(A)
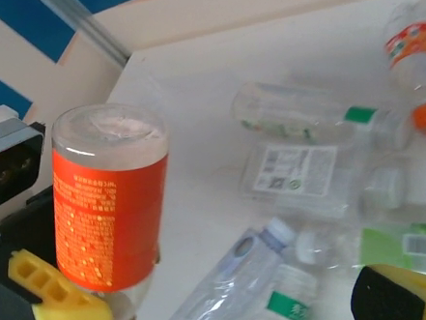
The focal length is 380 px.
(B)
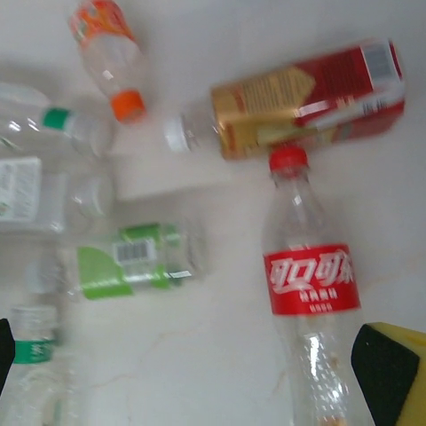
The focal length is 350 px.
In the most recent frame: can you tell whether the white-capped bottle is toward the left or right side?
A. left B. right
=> A
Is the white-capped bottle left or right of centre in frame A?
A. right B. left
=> A
